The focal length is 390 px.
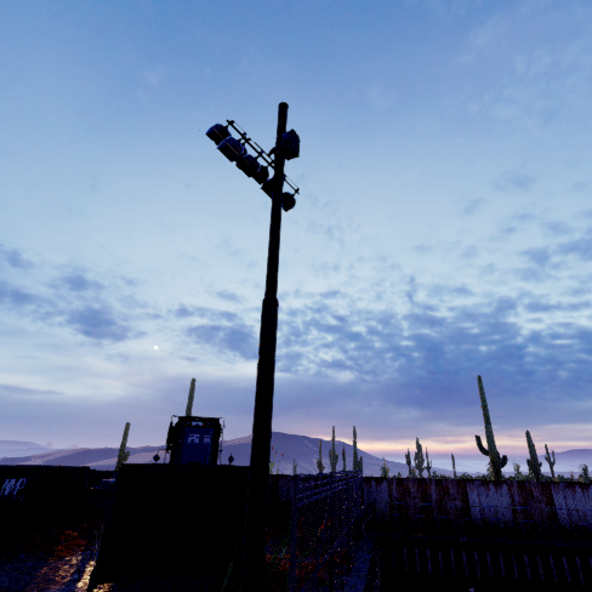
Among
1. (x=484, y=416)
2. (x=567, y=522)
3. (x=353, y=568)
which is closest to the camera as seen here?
(x=353, y=568)

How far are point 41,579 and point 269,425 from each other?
933 cm

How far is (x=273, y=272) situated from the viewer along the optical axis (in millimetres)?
8125

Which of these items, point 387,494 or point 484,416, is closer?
point 387,494

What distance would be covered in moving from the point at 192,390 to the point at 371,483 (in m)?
18.8

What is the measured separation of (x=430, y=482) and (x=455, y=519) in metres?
1.93

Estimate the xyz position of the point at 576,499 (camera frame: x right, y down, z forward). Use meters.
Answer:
(13.78, 9.82, 19.72)

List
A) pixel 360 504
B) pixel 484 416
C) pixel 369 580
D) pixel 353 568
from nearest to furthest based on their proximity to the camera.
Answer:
pixel 369 580
pixel 353 568
pixel 360 504
pixel 484 416

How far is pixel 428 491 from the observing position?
21227mm

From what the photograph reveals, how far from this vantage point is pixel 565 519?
19.5 m

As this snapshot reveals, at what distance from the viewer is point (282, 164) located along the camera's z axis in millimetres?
9264

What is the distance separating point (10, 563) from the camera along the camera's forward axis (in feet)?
42.3

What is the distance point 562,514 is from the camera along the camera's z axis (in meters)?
19.7

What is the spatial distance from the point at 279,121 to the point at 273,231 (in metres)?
3.39

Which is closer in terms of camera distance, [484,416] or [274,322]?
[274,322]

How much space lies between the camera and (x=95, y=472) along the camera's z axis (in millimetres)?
25468

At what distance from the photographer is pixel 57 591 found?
33.3 feet

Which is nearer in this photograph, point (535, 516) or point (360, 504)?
point (360, 504)

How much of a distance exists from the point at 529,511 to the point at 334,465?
6350cm

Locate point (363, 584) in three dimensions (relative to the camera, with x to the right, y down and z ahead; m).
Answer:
(1.87, 7.83, 11.44)

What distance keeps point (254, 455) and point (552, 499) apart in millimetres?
20142

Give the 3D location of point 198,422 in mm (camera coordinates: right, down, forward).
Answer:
(-3614, 4598, 15030)

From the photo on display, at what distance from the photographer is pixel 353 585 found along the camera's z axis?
446 inches
